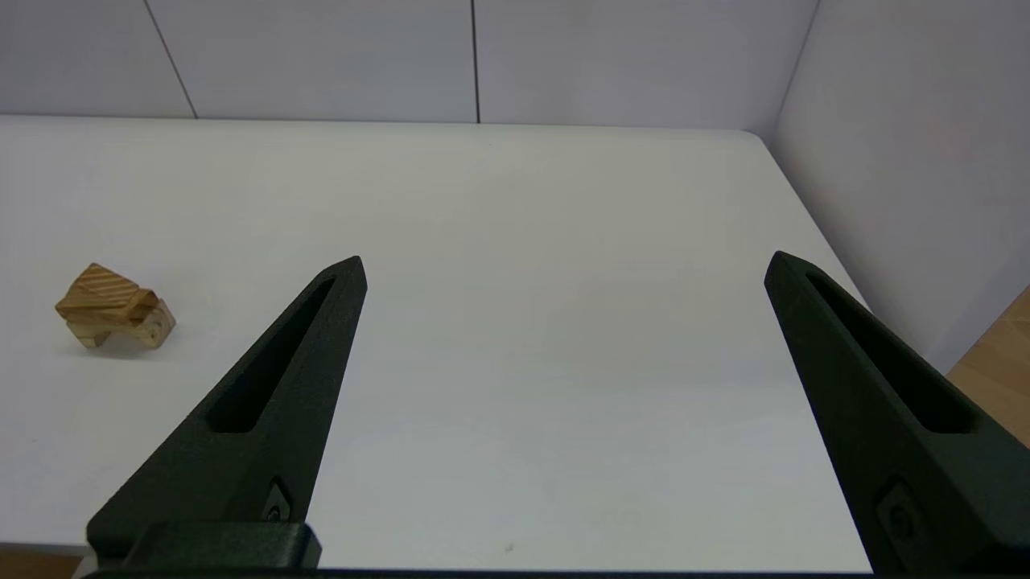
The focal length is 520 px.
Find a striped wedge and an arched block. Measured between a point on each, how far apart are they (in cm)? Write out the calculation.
Striped wedge: at (105, 294), depth ≈ 41.2 cm
Arched block: at (155, 330), depth ≈ 42.7 cm
Gap across the image ≈ 4.3 cm
Depth gap = 42.7 - 41.2 = 1.5 cm
Straight-line distance = √(gap across the image² + depth gap²) = √(4.3² + 1.5²) = 4.6 cm
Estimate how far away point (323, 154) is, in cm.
69.4
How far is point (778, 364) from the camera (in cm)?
42.0
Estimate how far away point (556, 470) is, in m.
0.351
